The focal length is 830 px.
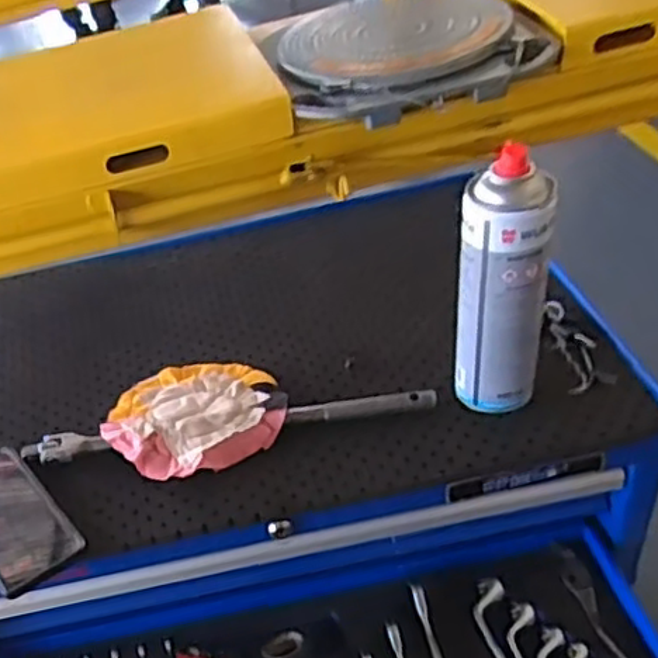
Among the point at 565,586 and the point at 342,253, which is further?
the point at 342,253

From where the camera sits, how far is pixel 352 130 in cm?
114.7

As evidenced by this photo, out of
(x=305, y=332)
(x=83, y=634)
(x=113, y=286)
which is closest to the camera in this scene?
(x=83, y=634)

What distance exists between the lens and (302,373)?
787 millimetres

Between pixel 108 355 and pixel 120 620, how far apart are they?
0.877 ft

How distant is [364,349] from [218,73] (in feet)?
2.02

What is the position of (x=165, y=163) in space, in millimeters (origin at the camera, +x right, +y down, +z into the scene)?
(-219, -214, 1119)

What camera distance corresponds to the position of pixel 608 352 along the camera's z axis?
0.76m

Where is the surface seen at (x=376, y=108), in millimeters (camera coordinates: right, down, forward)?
(51, -262, 1090)

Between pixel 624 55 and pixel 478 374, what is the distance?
0.62 m

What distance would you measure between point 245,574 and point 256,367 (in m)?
0.20

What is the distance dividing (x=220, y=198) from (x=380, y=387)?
19.15 inches

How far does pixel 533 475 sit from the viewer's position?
702 millimetres

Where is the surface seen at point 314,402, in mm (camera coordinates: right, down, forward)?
(-14, 67, 744)

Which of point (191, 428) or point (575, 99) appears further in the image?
point (575, 99)

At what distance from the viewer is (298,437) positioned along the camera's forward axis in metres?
0.71

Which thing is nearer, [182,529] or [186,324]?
[182,529]

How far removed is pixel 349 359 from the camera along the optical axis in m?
0.80

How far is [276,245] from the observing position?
0.90m

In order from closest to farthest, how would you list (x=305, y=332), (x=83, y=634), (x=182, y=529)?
1. (x=182, y=529)
2. (x=83, y=634)
3. (x=305, y=332)

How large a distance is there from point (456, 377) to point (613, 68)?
1.942 feet

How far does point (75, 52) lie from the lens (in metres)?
1.39

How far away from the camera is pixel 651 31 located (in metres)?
1.16
